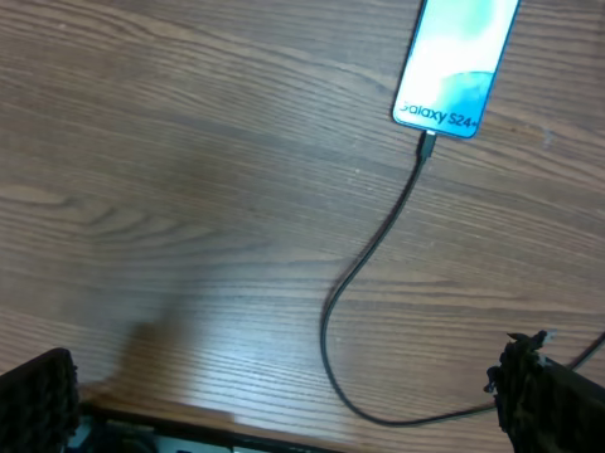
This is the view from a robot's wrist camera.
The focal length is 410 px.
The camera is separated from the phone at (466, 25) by 0.331m.
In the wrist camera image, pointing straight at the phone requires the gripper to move up.
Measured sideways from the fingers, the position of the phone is 0.155m right.
